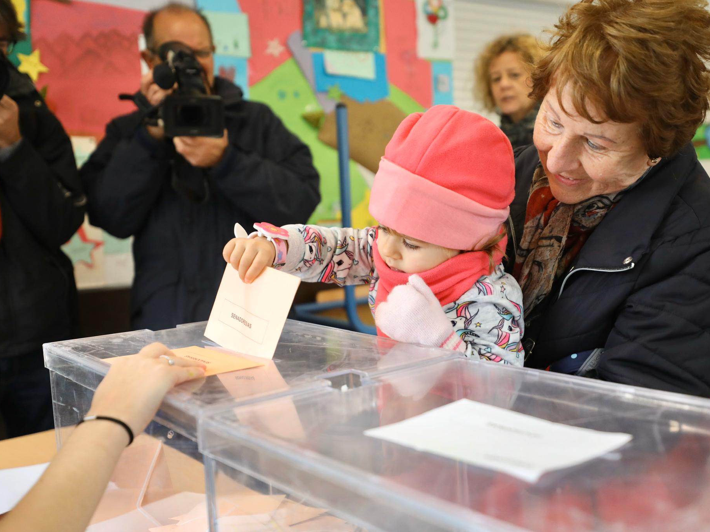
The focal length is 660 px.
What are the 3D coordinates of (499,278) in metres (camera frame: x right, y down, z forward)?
(0.24, 0.02, 1.11)

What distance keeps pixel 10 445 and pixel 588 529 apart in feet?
3.69

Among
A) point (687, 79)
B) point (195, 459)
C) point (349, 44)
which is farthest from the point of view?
point (349, 44)

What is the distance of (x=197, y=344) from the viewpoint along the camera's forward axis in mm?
988

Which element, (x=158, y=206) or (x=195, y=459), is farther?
(x=158, y=206)

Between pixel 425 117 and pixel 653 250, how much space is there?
41 centimetres

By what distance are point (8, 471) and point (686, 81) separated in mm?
1197

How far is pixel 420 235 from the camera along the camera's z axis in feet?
3.40

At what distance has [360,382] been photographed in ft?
2.48

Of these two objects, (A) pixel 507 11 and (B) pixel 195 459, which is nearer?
(B) pixel 195 459

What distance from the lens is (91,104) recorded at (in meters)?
2.38

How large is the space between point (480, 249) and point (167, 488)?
2.00ft

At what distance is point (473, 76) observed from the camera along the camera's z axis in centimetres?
311

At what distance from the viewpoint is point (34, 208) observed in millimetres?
1612

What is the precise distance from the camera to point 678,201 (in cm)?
105

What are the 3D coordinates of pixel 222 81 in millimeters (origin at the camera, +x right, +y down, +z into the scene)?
(-372, -518, 1863)

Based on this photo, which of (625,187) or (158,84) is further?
(158,84)

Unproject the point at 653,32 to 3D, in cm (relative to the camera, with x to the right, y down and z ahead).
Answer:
(42, -33, 92)

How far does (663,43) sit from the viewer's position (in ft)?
3.02

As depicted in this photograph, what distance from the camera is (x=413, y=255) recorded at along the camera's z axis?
1.09 meters

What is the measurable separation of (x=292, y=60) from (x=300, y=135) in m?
0.32

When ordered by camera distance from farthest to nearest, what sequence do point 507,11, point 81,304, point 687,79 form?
1. point 507,11
2. point 81,304
3. point 687,79

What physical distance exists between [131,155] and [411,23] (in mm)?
1992
